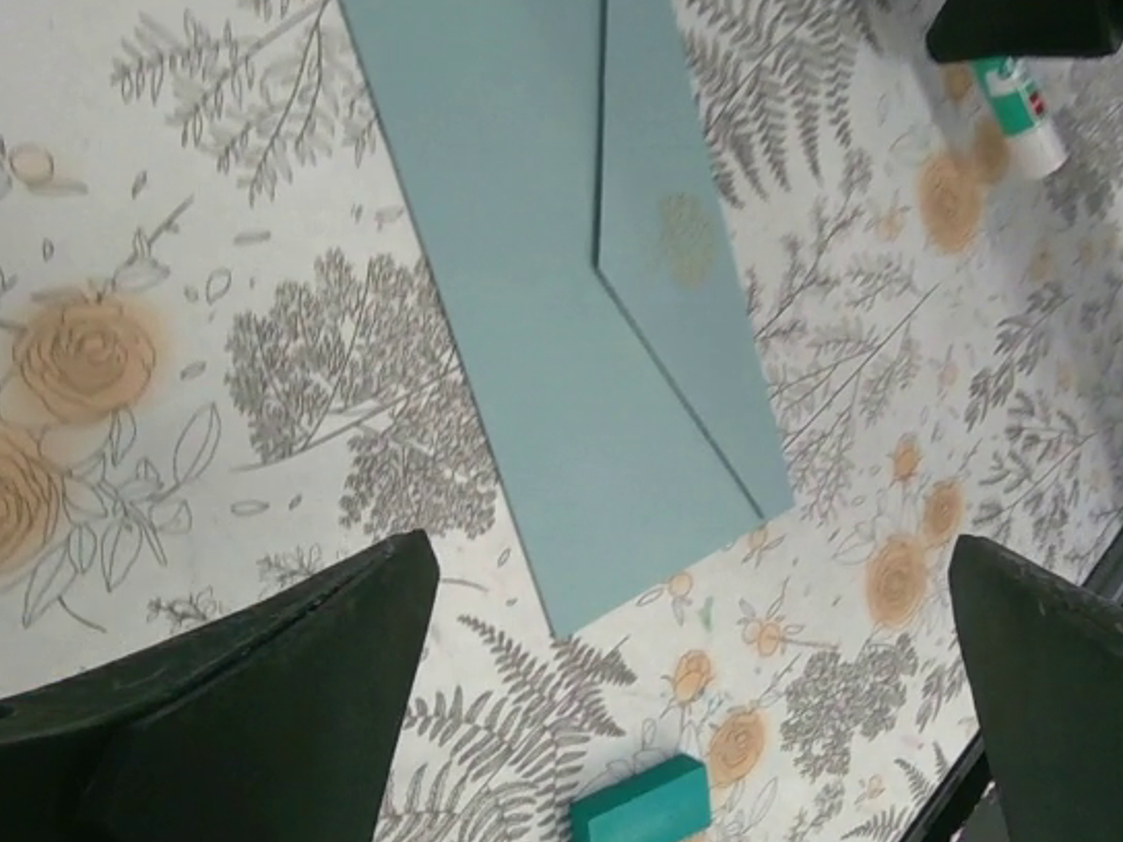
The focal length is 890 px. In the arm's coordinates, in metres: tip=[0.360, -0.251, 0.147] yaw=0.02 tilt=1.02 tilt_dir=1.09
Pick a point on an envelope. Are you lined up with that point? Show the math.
Envelope: at (515, 31)
Going straight down, the gripper lands at: (401, 497)
Offset right in the picture ≈ 0.033 m
Offset up in the picture ≈ 0.138 m
Picture right, in the arm's axes = (cos(yaw), sin(yaw)) = (cos(0.02), sin(0.02)) = (1.000, 0.020)
Picture up, in the arm's axes = (-sin(yaw), cos(yaw)) = (-0.020, 1.000)
Move = offset right * picture right + offset up * picture up = 0.033 * (1.000, 0.020) + 0.138 * (-0.020, 1.000) = (0.030, 0.139) m
New position = tip + move = (0.360, -0.251) + (0.030, 0.139) = (0.390, -0.112) m
Length of the move = sqrt(0.030^2 + 0.139^2) = 0.142 m
Lined up (within 0.02 m)? 0.142 >= 0.02, so no
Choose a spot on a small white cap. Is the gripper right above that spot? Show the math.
Small white cap: at (1037, 147)
Going straight down, the gripper lands at: (401, 497)
Offset right in the picture ≈ 0.279 m
Offset up in the picture ≈ 0.146 m
Picture right, in the arm's axes = (cos(yaw), sin(yaw)) = (cos(0.02), sin(0.02)) = (1.000, 0.020)
Picture up, in the arm's axes = (-sin(yaw), cos(yaw)) = (-0.020, 1.000)
Move = offset right * picture right + offset up * picture up = 0.279 * (1.000, 0.020) + 0.146 * (-0.020, 1.000) = (0.276, 0.152) m
New position = tip + move = (0.360, -0.251) + (0.276, 0.152) = (0.636, -0.099) m
Length of the move = sqrt(0.276^2 + 0.152^2) = 0.315 m
Lined up (within 0.02 m)? 0.315 >= 0.02, so no
